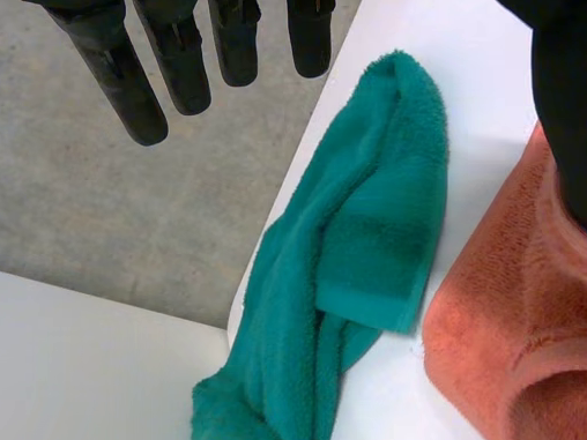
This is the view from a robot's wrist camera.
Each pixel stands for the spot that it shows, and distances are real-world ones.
What's the length of the vector from pixel 303,105 to pixel 165,355? -> 0.366 m
If I'm looking through this camera, how far away is pixel 325,244? -> 0.301 m
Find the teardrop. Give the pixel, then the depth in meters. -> not in this picture
The green cloth at 354,247 is how far from the camera? -> 0.283 m
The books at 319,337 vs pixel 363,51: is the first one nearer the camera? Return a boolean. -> books not visible
